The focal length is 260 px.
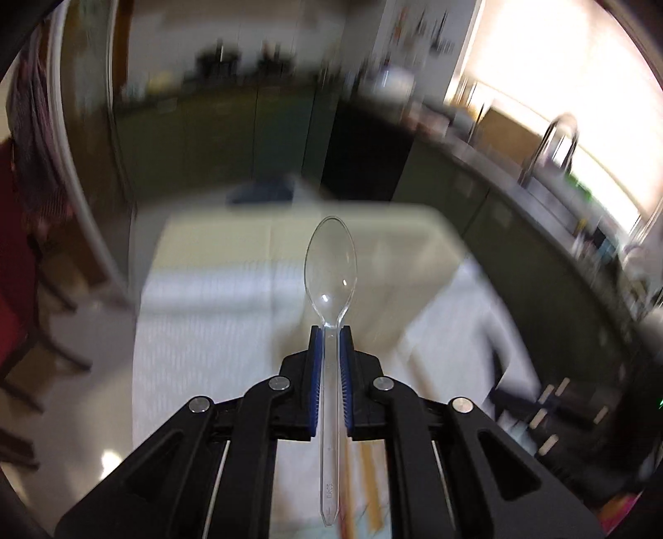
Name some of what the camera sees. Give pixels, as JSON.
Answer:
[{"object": "clear plastic spoon", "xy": [330, 265]}]

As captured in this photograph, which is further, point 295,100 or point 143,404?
point 295,100

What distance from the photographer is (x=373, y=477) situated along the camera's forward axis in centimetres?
21.4

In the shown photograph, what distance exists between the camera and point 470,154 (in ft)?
2.93

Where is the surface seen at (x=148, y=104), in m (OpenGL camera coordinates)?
(-0.982, 0.912, -0.897)

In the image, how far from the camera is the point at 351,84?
161.7 centimetres

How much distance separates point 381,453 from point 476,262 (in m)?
0.86

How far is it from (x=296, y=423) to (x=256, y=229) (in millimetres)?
408

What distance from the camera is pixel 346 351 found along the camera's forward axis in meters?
0.10

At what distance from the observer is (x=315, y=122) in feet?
4.92

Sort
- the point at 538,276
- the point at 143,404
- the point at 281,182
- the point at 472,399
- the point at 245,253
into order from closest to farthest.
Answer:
1. the point at 143,404
2. the point at 472,399
3. the point at 245,253
4. the point at 538,276
5. the point at 281,182

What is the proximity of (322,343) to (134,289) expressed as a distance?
136.3 centimetres

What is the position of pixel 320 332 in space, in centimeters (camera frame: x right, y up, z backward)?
(-0.4, -2.8, -11.8)

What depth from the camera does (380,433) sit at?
2.56 inches

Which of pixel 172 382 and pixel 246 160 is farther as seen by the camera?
pixel 246 160

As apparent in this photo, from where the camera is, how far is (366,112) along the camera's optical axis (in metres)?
1.11

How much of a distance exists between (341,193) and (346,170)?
16.6 cm

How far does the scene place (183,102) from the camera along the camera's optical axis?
39.96 inches
